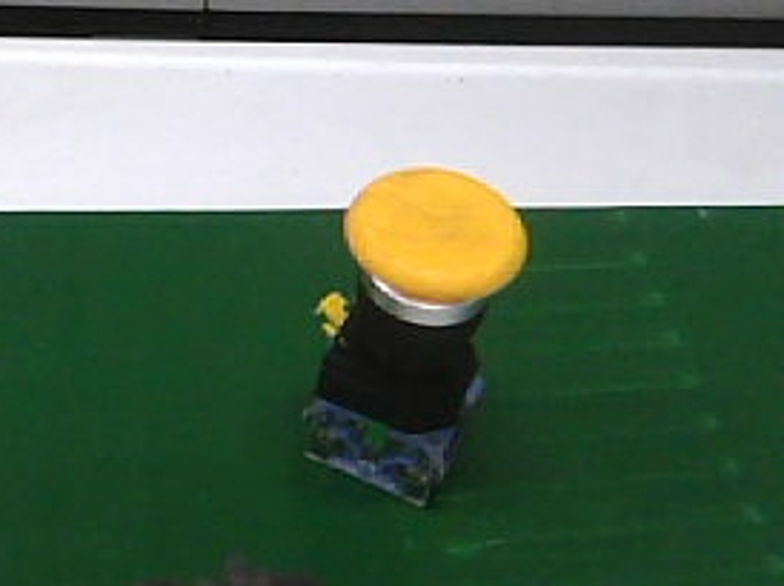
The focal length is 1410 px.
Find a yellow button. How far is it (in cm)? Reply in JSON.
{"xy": [430, 232], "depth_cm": 30.2}
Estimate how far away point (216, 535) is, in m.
0.330
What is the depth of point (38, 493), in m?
0.334
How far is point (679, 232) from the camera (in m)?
0.417
